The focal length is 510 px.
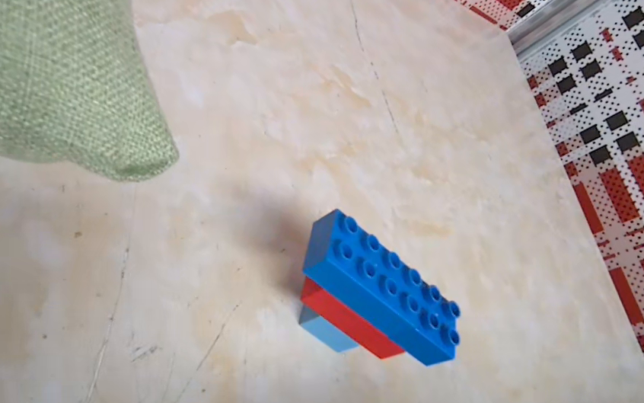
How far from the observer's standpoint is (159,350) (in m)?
0.23

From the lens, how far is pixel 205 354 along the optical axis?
0.822 ft

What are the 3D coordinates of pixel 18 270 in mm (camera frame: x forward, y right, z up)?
(201, -130, -28)

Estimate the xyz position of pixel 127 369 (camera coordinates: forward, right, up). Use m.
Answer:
(0.220, -0.088, -0.071)

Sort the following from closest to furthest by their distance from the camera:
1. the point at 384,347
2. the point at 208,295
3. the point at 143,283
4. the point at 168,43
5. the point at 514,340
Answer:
the point at 143,283
the point at 208,295
the point at 384,347
the point at 168,43
the point at 514,340

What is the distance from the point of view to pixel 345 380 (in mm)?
310

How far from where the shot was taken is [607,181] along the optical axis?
75.7 cm

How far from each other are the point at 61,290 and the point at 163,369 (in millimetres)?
58

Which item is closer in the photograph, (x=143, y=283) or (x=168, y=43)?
(x=143, y=283)

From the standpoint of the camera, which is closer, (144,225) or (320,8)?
(144,225)

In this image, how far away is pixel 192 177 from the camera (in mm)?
290

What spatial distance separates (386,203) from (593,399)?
26.9cm

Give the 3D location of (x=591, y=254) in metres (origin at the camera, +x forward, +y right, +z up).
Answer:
(0.652, 0.300, -0.057)

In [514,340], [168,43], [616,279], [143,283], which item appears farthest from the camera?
[616,279]

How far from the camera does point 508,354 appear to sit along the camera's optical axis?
1.458 feet

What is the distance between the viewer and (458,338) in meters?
0.29

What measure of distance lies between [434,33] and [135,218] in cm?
46.5

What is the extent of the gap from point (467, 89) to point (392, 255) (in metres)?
0.38

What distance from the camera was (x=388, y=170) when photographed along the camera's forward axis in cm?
43.4

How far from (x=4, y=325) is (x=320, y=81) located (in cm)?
29.7

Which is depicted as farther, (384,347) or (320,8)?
(320,8)

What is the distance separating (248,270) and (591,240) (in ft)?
1.70

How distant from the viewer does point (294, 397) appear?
279mm
